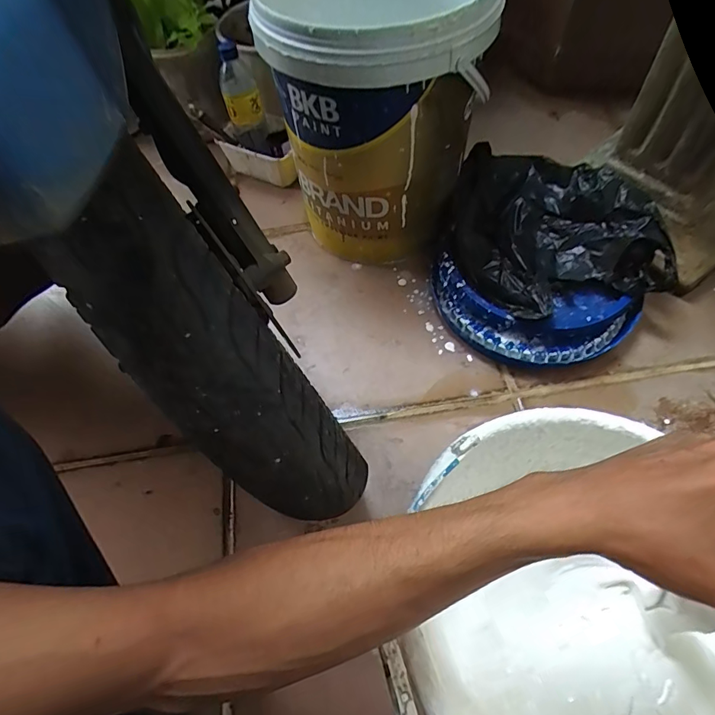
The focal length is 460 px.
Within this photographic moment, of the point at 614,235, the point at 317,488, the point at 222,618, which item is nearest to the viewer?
the point at 222,618

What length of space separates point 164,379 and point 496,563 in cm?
20.0

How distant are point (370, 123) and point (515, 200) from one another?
0.919 feet

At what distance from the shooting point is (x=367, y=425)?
63.6 cm

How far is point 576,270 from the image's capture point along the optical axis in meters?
0.68

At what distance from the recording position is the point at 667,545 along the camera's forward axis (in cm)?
21.3

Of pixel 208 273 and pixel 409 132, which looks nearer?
pixel 208 273

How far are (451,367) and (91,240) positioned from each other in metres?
0.52

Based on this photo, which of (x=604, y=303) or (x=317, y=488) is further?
(x=604, y=303)

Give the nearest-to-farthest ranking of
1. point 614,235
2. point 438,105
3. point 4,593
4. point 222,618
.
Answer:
point 4,593 → point 222,618 → point 438,105 → point 614,235

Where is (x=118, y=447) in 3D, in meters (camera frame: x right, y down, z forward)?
(-0.337, 0.127, 0.646)

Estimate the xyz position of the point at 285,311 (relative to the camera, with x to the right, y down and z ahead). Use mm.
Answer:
(-116, -75, 742)

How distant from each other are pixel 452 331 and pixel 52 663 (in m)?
0.60

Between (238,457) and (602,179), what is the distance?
0.67 m

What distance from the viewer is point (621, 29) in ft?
2.86

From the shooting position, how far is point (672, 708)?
1.213 ft

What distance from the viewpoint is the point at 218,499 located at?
59.8 centimetres

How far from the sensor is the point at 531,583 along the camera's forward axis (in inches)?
17.69

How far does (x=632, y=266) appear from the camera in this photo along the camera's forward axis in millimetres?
664

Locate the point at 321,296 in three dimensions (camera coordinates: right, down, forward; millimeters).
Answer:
(-60, -100, 752)

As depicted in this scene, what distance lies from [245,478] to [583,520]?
19.1 cm

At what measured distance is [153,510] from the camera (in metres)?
0.59

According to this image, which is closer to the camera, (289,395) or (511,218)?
(289,395)
